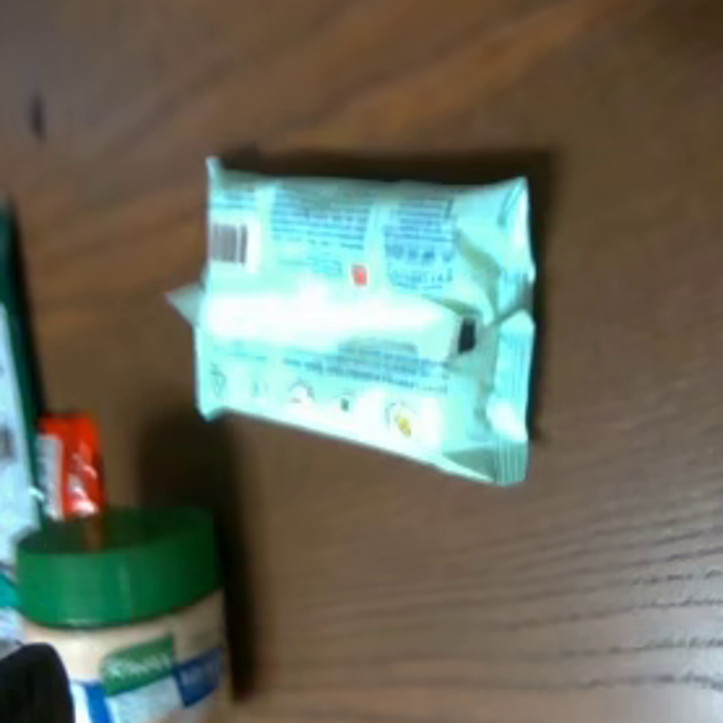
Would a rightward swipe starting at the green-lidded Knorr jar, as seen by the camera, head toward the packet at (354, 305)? Yes.
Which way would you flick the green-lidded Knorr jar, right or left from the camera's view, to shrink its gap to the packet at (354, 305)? Right.
